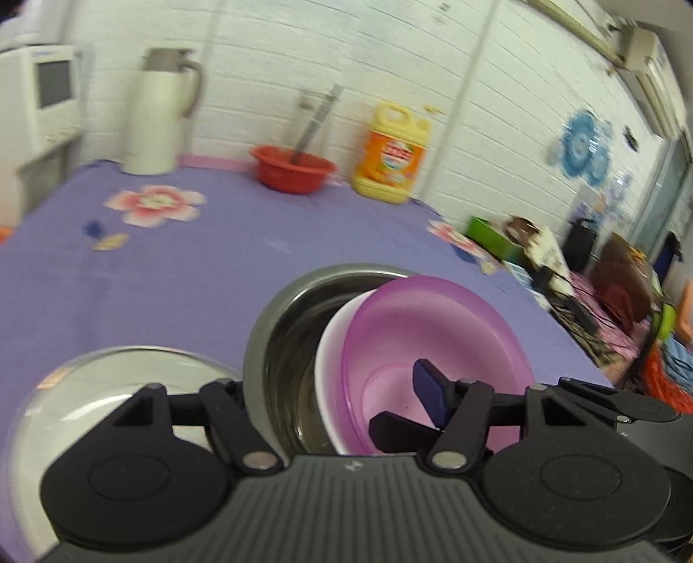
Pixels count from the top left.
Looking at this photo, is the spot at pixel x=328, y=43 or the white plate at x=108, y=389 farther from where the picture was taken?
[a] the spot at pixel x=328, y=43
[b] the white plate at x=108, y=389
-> a
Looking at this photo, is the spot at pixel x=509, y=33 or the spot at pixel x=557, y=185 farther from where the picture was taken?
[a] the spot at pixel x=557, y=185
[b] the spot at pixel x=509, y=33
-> a
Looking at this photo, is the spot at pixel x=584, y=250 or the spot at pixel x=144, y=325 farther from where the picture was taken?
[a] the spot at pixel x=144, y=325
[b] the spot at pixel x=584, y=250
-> b
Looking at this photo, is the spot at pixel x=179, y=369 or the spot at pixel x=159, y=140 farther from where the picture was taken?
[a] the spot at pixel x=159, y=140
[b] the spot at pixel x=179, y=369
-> a
